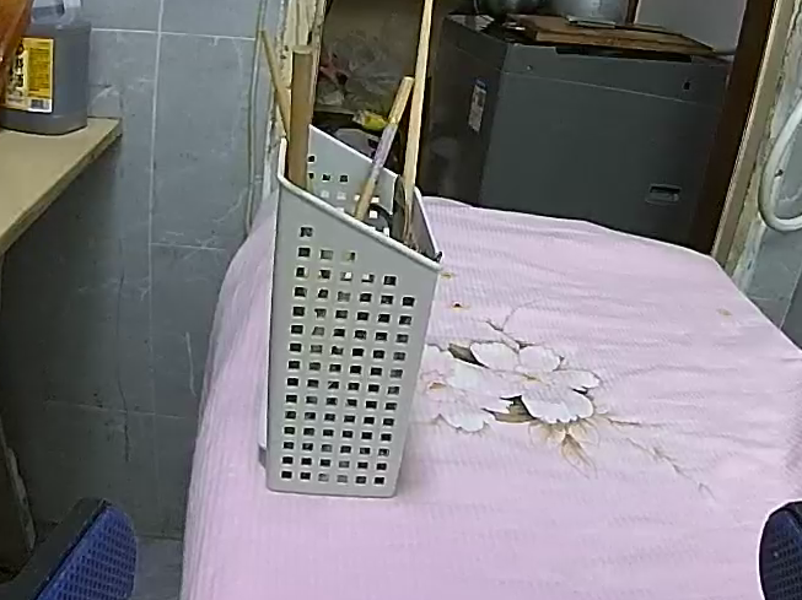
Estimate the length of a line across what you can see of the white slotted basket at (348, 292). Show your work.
Real size ≈ 18.7 cm
Opposite edges: (345, 496), (361, 155)
Size in pixels = √((361 - 345)² + (496 - 155)²) = 341 px
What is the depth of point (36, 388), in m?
1.062
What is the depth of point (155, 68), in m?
0.905
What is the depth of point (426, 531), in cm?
37.0
